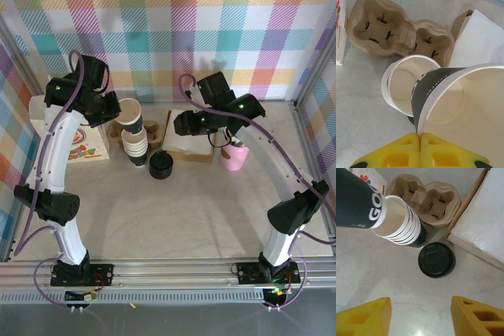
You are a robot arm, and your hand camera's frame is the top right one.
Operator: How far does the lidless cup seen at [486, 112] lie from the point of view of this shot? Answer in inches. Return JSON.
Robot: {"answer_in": 6.0}
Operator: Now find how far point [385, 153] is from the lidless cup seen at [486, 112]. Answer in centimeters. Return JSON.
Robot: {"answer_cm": 11.1}
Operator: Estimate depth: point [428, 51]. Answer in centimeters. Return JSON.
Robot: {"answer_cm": 39.7}
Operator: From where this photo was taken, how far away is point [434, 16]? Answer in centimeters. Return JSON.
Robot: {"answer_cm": 44.6}
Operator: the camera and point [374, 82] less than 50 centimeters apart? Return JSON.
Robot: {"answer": true}
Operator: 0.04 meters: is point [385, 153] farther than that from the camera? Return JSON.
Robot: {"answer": true}
